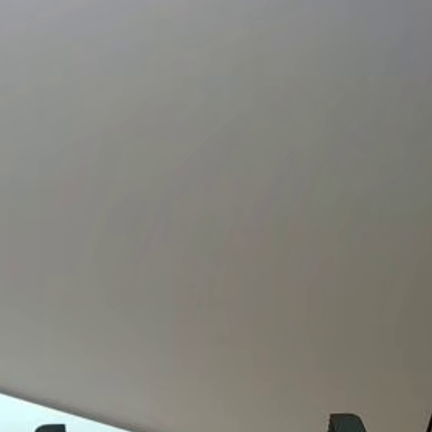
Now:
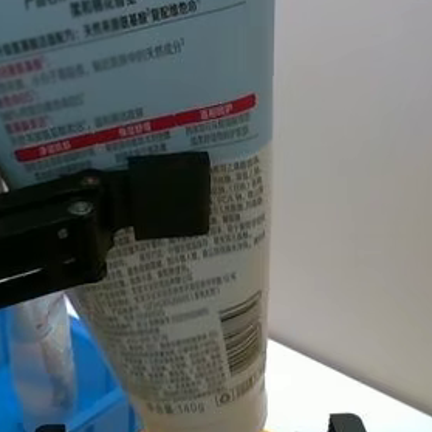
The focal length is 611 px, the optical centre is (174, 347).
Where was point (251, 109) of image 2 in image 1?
moved
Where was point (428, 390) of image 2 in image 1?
out of view
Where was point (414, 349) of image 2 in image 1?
[190, 400]
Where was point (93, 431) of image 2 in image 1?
out of view
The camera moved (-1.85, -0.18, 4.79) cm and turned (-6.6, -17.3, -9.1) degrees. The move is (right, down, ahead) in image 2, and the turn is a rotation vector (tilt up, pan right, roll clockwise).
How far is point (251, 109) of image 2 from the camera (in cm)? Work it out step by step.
Match in image 1: it moved, so can't triangulate
Estimated depth: about 12.2 cm
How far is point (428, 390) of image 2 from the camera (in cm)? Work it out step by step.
Match in image 1: out of view, so can't triangulate
Estimated depth: about 55.8 cm
